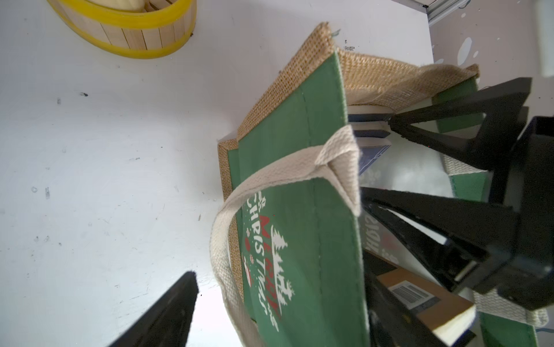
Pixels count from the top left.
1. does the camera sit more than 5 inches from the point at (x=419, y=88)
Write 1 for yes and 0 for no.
1
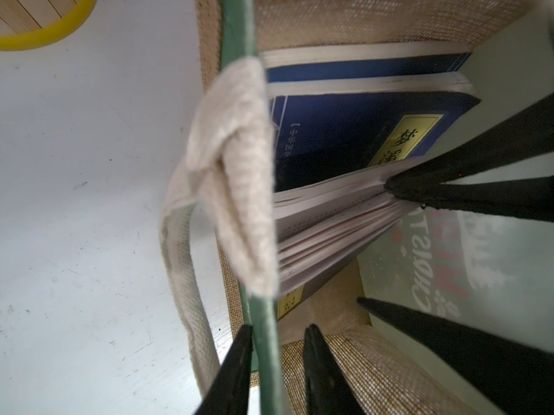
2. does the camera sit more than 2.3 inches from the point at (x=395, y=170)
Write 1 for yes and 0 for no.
1
